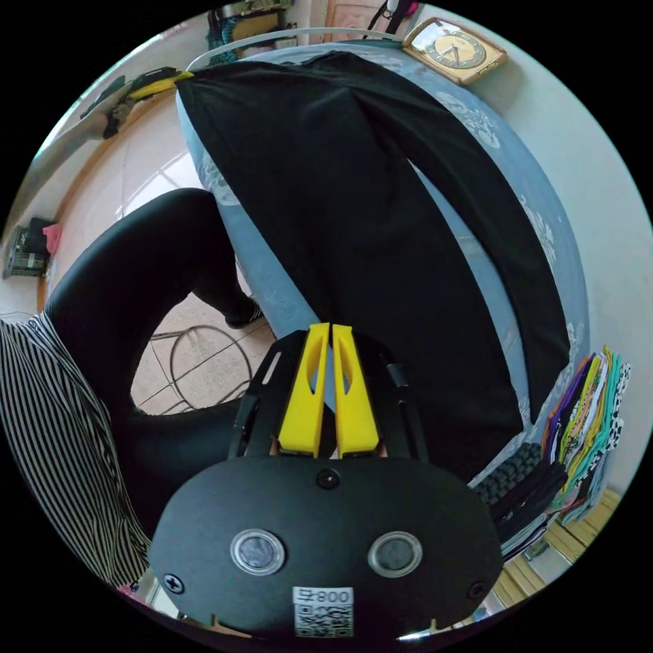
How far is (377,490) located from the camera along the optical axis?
0.04m

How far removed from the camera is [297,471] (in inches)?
1.79

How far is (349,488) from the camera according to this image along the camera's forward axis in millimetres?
42

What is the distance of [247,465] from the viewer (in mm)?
45

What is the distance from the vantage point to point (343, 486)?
0.04 metres
